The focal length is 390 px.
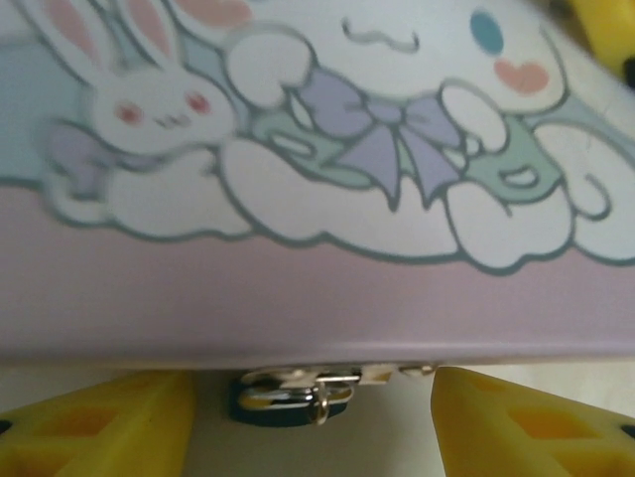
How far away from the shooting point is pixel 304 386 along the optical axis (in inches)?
3.28

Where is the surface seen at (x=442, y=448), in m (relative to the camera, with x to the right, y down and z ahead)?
(0.030, 0.047, 0.089)

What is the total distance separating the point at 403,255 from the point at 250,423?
63 mm

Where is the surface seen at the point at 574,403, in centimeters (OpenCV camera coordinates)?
(4.9, 3.0, 7.1)

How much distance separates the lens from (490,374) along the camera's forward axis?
0.120 meters

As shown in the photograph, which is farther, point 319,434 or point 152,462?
point 319,434

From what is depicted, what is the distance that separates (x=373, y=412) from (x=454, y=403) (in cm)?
3.2

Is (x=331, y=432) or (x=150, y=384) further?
(x=331, y=432)

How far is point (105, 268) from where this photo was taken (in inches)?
1.94

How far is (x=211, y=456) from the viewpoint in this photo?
9.4 cm

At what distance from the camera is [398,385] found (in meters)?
0.112

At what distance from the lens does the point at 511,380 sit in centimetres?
12.1

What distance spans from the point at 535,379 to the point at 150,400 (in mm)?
115

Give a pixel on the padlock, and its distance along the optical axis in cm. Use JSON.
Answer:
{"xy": [292, 399], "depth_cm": 8.4}

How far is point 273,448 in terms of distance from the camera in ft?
0.323

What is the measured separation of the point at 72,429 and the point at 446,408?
7.5cm

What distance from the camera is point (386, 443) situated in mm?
105

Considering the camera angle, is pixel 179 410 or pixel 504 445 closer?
pixel 504 445

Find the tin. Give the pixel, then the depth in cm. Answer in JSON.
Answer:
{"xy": [317, 299], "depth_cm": 5.3}
